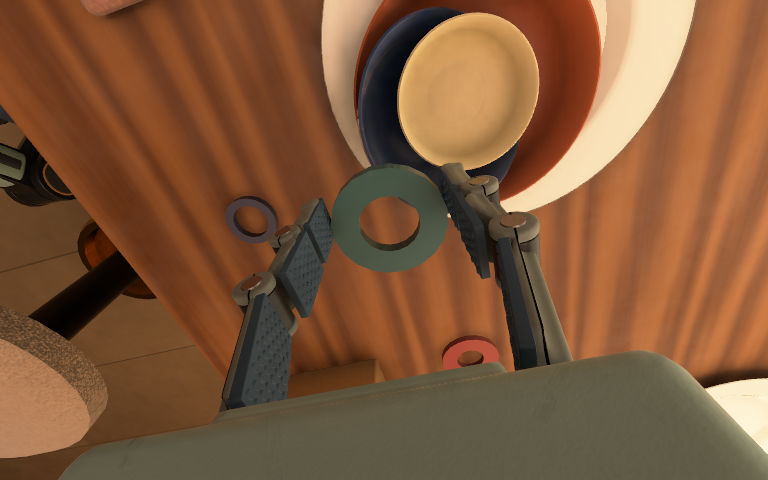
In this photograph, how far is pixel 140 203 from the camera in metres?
0.331

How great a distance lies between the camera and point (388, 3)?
199 mm

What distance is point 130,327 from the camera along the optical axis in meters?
1.497

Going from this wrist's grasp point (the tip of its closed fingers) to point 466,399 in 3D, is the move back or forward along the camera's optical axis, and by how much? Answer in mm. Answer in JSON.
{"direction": "back", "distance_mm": 127}

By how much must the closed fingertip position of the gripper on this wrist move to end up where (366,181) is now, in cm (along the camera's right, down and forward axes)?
(-1.0, -1.9, 0.3)

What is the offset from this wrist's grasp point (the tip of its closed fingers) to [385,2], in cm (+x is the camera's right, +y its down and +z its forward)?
(0.1, -13.4, 2.8)

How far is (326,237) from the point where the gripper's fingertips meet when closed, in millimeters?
35

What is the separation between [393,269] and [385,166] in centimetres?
6.5

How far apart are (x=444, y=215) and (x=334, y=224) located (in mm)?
63

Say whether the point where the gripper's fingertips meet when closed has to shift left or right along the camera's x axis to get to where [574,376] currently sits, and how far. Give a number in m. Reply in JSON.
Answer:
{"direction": "right", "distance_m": 0.024}

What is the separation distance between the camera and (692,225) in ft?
1.129

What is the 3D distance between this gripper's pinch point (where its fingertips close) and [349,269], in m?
0.212

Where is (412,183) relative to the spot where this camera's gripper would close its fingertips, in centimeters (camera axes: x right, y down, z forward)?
(1.5, -1.8, 0.4)

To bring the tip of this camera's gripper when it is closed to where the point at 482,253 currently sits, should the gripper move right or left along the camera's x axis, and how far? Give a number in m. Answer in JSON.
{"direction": "right", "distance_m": 0.036}

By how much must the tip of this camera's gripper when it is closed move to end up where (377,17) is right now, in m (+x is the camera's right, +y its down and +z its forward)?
(-0.004, -0.128, 0.032)

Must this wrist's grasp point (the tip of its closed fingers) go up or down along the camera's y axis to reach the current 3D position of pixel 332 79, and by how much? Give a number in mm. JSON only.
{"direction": "up", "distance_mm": 116}

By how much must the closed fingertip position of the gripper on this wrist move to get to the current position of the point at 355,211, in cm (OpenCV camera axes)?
(-1.6, -0.4, 1.2)

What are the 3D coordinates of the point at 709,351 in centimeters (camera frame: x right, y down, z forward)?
(44.6, 15.3, 44.1)

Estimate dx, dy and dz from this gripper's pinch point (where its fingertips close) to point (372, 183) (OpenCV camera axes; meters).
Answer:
(-0.006, -0.018, 0.004)
